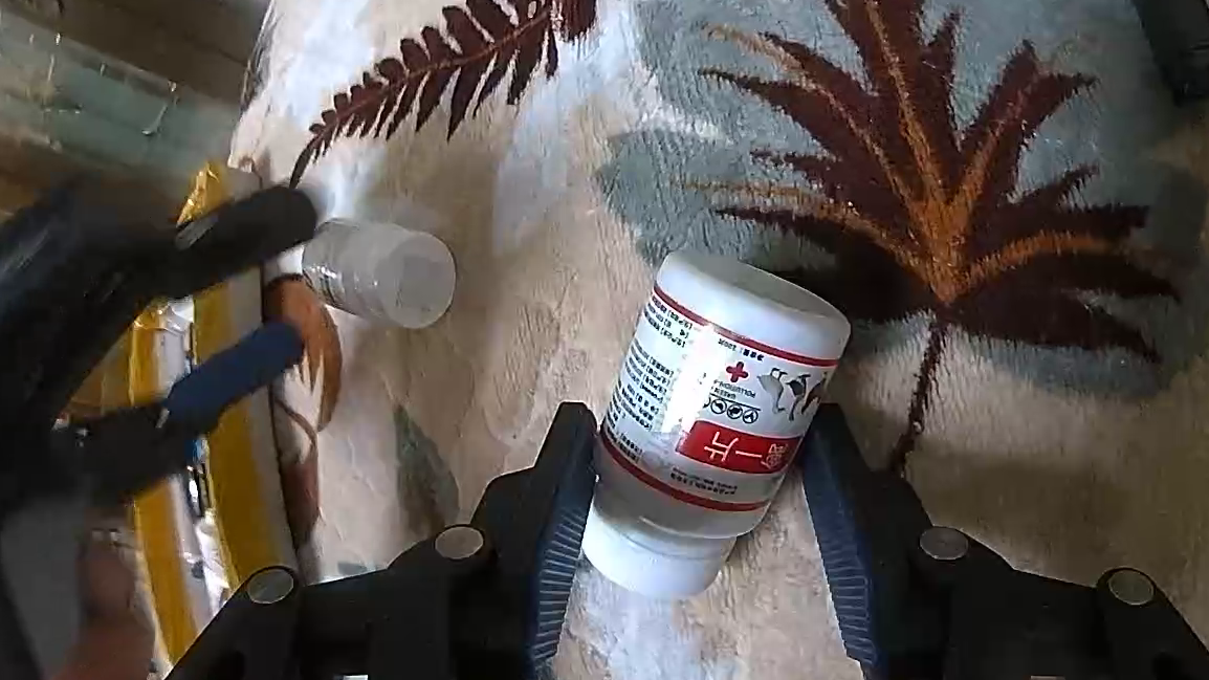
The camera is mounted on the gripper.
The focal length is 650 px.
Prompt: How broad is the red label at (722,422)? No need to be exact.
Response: 3 cm

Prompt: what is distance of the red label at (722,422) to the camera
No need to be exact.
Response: 10 cm

